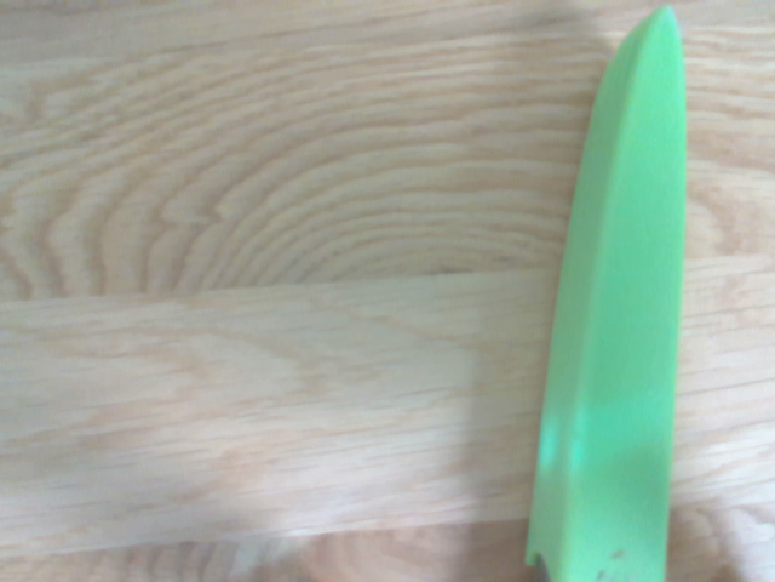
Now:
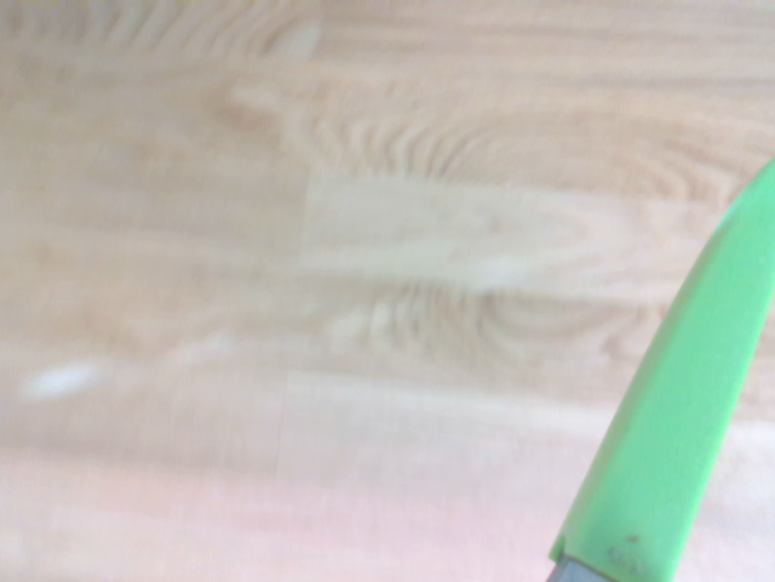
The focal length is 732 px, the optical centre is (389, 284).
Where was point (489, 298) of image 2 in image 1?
[320, 561]
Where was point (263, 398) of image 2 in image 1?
out of view
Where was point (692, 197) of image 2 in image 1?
[722, 257]
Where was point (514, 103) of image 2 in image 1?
[305, 117]
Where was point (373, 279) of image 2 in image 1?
[44, 564]
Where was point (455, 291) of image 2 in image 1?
[239, 558]
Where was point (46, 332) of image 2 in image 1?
out of view
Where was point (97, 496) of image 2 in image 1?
out of view
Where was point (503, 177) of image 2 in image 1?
[307, 280]
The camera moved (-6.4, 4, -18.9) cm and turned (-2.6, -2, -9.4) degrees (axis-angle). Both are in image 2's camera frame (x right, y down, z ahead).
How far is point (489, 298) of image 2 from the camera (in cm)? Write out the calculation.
Match in image 1: (320, 561)
Lens distortion: small
With the camera's turn undone = (320, 561) rotated by (2.6, 2, 9.4) degrees = (306, 510)
Disparity in y = 510 - 298 = 212 px
Pixels from centre = 510 - 284 = 226 px
Depth = (focal length * move down - pixels from centre * move ahead) / disparity = (732 * 4 - 226 * (-18.9)) / 212 = (2928 - (-4271.4)) / 212 = 7199.4 / 212 = 34.0 cm
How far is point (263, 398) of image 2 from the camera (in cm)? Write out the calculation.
Match in image 1: out of view, so can't triangulate
Depth ~ 34.0 cm
